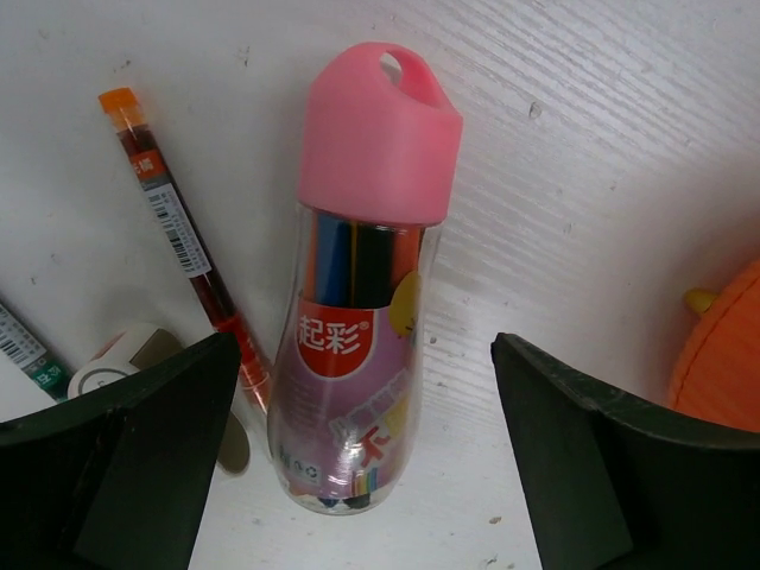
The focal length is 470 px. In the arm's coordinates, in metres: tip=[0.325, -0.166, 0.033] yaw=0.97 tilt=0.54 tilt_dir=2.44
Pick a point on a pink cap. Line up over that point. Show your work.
Pink cap: pixel (381, 139)
Spot straight below the gripper: (365, 342)
Gap right in the image ~ 0.004 m
Gap up in the image ~ 0.062 m
Image right, in the arm's axes = (cos(yaw), sin(yaw)) = (cos(0.97), sin(0.97)) = (0.565, 0.825)
Image up, in the arm's axes = (-sin(yaw), cos(yaw)) = (-0.825, 0.565)
Move = gap right * image right + gap up * image up = 0.004 * (0.565, 0.825) + 0.062 * (-0.825, 0.565) = (-0.049, 0.038) m
New position = tip + move = (0.325, -0.166) + (-0.049, 0.038) = (0.276, -0.128) m
Length of the move = sqrt((-0.049)**2 + 0.038**2) = 0.062 m
Already lined up (within 0.02 m)? 0.062 >= 0.02, so no
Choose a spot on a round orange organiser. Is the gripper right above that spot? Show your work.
Round orange organiser: pixel (716, 374)
Spot straight below the gripper: (365, 342)
Gap right in the image ~ 0.109 m
Gap up in the image ~ -0.007 m
Image right, in the arm's axes = (cos(yaw), sin(yaw)) = (cos(0.97), sin(0.97)) = (0.565, 0.825)
Image up, in the arm's axes = (-sin(yaw), cos(yaw)) = (-0.825, 0.565)
Move = gap right * image right + gap up * image up = 0.109 * (0.565, 0.825) + (-0.007) * (-0.825, 0.565) = (0.067, 0.086) m
New position = tip + move = (0.325, -0.166) + (0.067, 0.086) = (0.392, -0.080) m
Length of the move = sqrt(0.067**2 + 0.086**2) = 0.109 m
Lined up (within 0.02 m)? 0.109 >= 0.02, so no
